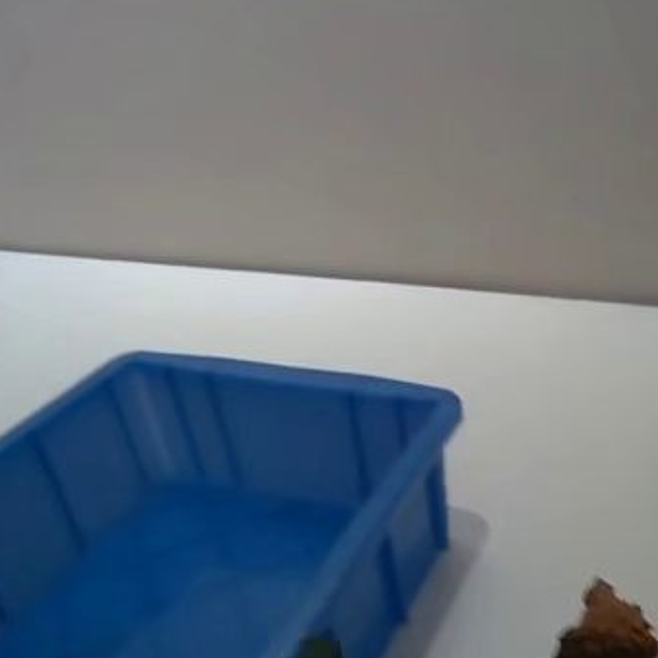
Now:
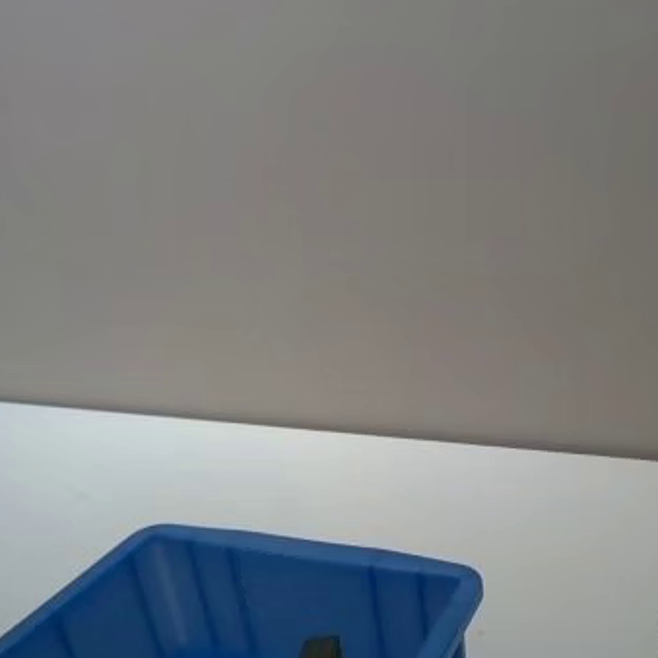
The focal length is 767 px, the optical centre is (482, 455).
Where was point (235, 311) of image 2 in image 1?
[219, 142]
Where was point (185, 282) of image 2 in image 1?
[164, 109]
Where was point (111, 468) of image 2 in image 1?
[98, 309]
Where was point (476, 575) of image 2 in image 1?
[455, 397]
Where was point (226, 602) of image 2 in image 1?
[207, 430]
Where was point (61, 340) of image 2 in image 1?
[40, 176]
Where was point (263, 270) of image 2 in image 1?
[245, 95]
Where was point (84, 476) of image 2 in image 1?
[70, 316]
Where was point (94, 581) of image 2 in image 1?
[68, 403]
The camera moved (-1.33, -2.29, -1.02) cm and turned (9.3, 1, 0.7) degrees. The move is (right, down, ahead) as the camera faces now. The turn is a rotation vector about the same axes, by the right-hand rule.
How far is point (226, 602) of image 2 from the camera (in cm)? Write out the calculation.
In image 1: (207, 430)
Lens distortion: small
With the camera's turn undone = (207, 430) rotated by (-9.3, -1, -0.7) degrees = (190, 559)
Parallax in y = 559 − 602 = -43 px
Pixels from centre = 559 − 455 = 104 px
Depth = (focal length × move down − pixels from centre × move ahead) / parallax = (767 × (-2.29) − 104 × (-1.02)) / (-43) = (-1756.43 − (-106.08)) / (-43) = -1650.35 / (-43) = 38.4 cm
